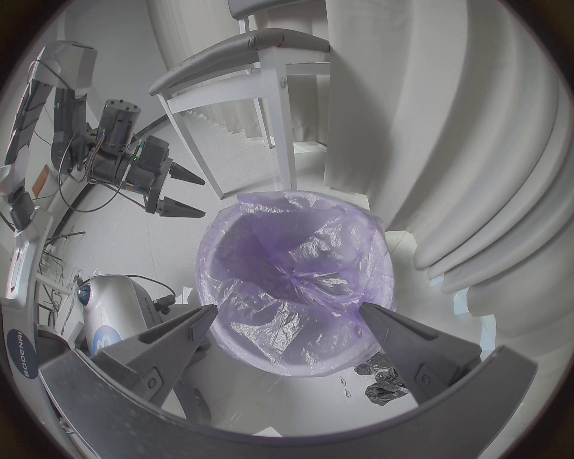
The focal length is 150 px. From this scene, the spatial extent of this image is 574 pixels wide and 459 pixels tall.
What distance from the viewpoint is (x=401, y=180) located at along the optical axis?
27.7cm

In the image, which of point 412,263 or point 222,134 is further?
point 222,134

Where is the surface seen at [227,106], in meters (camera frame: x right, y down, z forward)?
(-0.342, -0.739, 0.737)

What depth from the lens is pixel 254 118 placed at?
2.197 ft

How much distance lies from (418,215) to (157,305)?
27.28 inches

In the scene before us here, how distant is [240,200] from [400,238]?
0.468 meters

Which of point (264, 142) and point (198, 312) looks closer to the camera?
point (198, 312)

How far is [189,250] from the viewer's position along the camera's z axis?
0.475 metres

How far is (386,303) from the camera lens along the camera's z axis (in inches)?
5.29

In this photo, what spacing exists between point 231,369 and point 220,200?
55.2 centimetres

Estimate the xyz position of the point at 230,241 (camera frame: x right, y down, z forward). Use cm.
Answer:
(-7.4, 1.5, 20.3)

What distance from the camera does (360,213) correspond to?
186 mm

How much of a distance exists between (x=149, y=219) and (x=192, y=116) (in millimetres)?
1572

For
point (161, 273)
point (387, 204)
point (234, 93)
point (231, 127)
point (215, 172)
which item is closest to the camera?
point (234, 93)

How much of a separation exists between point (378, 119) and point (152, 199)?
465 millimetres

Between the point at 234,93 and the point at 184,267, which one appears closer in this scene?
the point at 234,93

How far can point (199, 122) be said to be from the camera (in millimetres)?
1196

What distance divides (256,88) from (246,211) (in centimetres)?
17.8

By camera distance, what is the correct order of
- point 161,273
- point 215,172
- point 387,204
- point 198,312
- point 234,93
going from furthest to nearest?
point 215,172, point 161,273, point 387,204, point 234,93, point 198,312

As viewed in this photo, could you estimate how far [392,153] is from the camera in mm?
295

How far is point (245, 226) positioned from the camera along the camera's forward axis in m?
0.218

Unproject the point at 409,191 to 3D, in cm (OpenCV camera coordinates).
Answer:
(26.0, -8.1, 26.5)

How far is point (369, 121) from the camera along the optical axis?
287 mm
